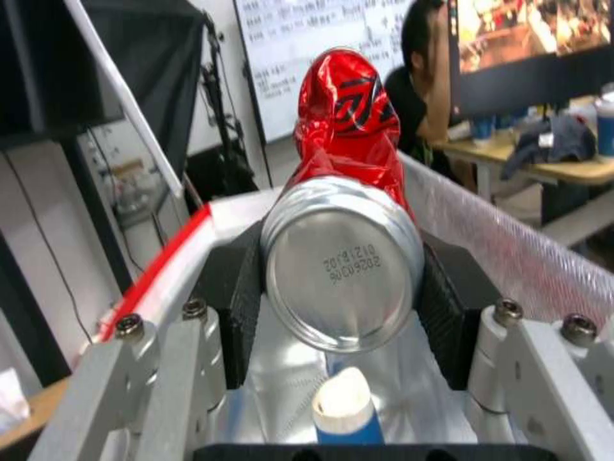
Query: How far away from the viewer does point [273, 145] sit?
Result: about 2.49 m
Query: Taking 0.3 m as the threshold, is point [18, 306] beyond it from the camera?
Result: yes
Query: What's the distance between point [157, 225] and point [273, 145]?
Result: about 1.12 m
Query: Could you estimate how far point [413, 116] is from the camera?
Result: about 1.45 m
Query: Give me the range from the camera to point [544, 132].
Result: about 0.91 m
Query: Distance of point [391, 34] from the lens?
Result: about 2.40 m
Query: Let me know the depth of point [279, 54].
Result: about 2.20 m
